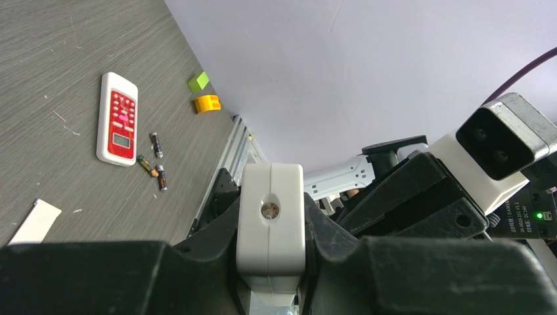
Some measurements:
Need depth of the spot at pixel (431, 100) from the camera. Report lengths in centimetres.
Roughly 72.1 cm.
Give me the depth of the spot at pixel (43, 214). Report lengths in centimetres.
It's about 29.6 cm away.
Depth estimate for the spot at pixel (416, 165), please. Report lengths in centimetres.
It's 19.3 cm away.
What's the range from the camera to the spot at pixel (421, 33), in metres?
Around 0.624 m.
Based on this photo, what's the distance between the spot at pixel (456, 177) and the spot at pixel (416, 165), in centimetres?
Estimated: 2.8 cm.
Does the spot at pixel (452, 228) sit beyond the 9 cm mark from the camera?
Yes.
